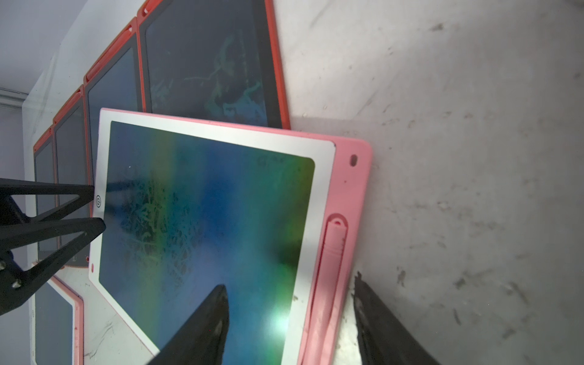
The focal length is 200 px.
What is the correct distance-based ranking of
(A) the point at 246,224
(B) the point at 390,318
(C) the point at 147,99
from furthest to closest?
1. (C) the point at 147,99
2. (A) the point at 246,224
3. (B) the point at 390,318

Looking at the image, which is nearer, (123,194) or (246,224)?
(246,224)

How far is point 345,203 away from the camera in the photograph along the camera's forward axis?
0.087 metres

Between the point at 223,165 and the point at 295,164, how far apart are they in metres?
0.051

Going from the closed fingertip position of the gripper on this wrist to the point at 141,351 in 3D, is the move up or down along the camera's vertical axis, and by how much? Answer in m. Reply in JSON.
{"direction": "down", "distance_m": 0.107}

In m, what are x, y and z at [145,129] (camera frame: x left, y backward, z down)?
(0.122, -0.176, -0.039)

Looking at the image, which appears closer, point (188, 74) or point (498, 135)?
point (498, 135)

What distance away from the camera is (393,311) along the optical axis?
91 mm

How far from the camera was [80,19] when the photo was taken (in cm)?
28.7

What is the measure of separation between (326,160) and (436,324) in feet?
0.251

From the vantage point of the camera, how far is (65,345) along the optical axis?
0.307 meters

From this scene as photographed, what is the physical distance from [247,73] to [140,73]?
0.452 feet

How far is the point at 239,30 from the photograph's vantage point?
13.2 centimetres

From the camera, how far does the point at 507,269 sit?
0.073 metres

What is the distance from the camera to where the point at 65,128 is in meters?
0.309

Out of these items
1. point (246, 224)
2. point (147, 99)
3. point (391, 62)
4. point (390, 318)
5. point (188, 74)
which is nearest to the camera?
point (390, 318)

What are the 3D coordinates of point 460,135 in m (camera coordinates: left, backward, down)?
(-0.067, -0.079, -0.016)

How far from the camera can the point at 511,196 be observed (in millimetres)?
72

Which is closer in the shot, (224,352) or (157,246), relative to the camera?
(224,352)

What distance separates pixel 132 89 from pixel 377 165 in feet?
0.778

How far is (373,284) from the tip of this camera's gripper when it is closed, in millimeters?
39

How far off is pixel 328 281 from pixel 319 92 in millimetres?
87

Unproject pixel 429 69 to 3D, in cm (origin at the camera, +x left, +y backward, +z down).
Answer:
(-5.8, -8.4, -4.2)

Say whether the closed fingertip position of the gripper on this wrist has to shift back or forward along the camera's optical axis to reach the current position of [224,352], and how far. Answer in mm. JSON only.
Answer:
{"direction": "forward", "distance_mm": 29}

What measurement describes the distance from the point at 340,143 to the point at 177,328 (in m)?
0.170

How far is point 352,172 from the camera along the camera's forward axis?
85mm

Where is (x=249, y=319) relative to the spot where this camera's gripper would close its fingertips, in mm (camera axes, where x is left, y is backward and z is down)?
(22, -20, 23)
